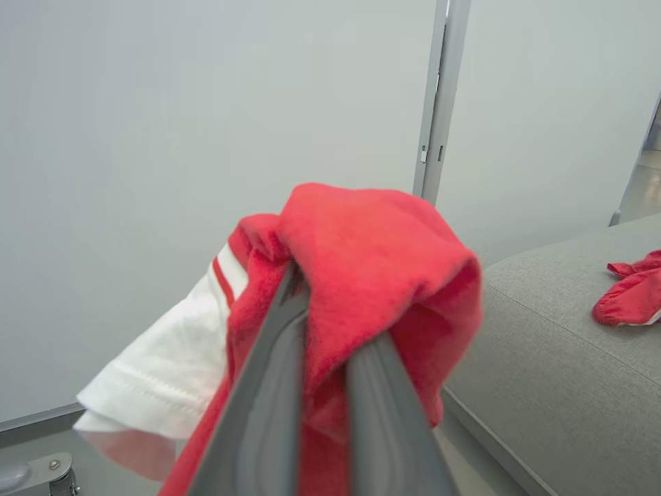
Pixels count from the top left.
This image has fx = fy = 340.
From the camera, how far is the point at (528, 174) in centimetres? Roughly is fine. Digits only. 92
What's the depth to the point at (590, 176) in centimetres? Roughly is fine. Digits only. 107
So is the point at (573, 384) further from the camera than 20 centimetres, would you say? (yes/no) yes
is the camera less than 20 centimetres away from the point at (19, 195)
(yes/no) no
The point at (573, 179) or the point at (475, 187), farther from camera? point at (573, 179)
